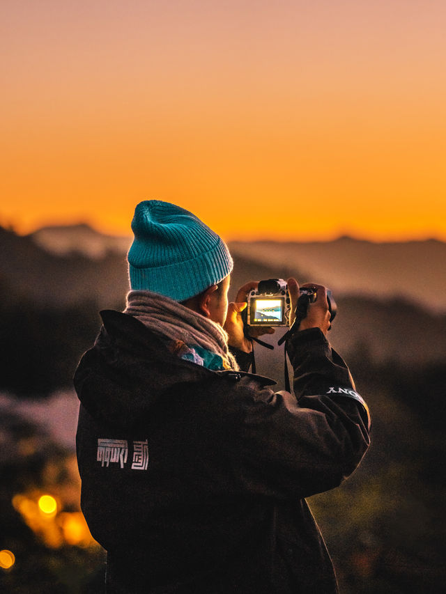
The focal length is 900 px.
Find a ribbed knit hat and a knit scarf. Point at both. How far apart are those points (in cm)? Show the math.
Ribbed knit hat: at (174, 251), depth: about 183.9 cm
Knit scarf: at (182, 329), depth: about 178.0 cm
Difference across the image: about 15.8 cm
Depth difference = 183.9 - 178.0 = 5.9 cm
Total distance = sqrt(difference across the image^2 + depth difference^2) = sqrt(15.8^2 + 5.9^2) = 16.9 cm
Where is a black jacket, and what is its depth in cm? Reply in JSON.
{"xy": [210, 465], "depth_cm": 168.6}
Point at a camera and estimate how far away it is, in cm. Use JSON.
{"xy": [277, 303], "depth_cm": 211.7}
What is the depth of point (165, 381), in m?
1.67
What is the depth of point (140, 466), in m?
1.72
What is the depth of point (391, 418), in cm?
316.5
